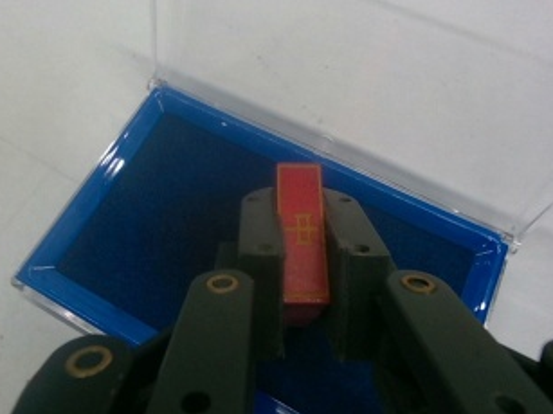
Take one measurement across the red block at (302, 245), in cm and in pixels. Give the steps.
Actual size ≈ 3.8 cm
Edges: (297, 165), (308, 319)
Size in the image = √((308 − 297)² + (319 − 165)²) = 154 px
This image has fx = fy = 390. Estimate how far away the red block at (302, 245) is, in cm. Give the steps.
Distance = focal length × actual size / size in the image = 390 × 3.8 / 154 = 9.6 cm
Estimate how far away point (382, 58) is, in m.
0.170
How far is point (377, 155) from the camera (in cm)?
15.3
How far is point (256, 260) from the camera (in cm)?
7.7
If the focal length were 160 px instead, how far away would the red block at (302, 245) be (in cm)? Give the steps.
Distance = focal length × actual size / size in the image = 160 × 3.8 / 154 = 3.9 cm
